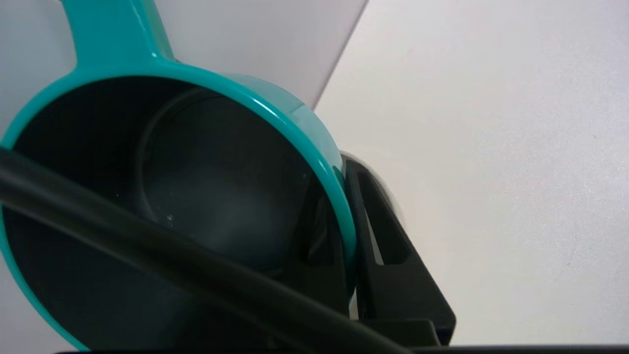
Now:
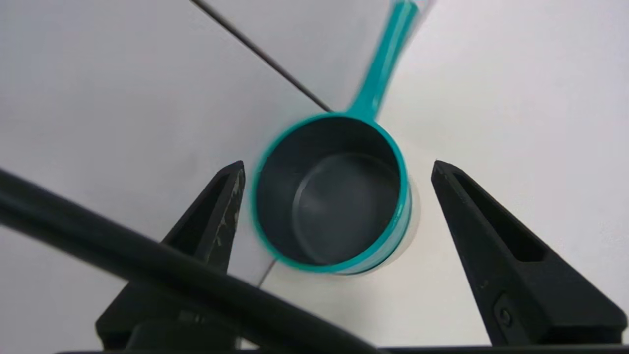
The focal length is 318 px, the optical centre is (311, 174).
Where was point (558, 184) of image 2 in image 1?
[541, 184]
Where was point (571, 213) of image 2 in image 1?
[559, 218]
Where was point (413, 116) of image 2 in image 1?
[366, 116]
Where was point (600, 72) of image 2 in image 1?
[571, 51]
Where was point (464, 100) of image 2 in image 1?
[422, 93]
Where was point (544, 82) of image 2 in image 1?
[511, 66]
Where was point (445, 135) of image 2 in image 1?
[406, 136]
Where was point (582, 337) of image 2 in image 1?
on the gripper
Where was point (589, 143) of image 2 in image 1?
[569, 134]
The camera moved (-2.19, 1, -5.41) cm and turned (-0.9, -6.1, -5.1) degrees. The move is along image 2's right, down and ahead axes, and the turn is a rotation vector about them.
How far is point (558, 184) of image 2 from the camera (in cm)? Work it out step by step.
In image 1: (541, 184)
Lens distortion: small
Without the rotation = (541, 184) rotated by (0.9, 6.1, 5.1) degrees = (595, 203)
Shift in x = 595 − 558 = 37 px
Pixels from centre = 595 − 311 = 284 px
Depth = (focal length × move right − pixels from centre × move ahead) ÷ shift = (318 × (-2.19) − 284 × (-5.41)) ÷ 37 = (-696.42 − (-1536.44)) ÷ 37 = 840.02 ÷ 37 = 22.7 cm
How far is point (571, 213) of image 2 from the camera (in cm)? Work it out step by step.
In image 1: (559, 218)
Lens distortion: small
Without the rotation = (559, 218) rotated by (0.9, 6.1, 5.1) degrees = (612, 242)
Shift in x = 612 − 571 = 41 px
Pixels from centre = 612 − 311 = 301 px
Depth = (focal length × move right − pixels from centre × move ahead) ÷ shift = (318 × (-2.19) − 301 × (-5.41)) ÷ 41 = (-696.42 − (-1628.41)) ÷ 41 = 931.99 ÷ 41 = 22.7 cm
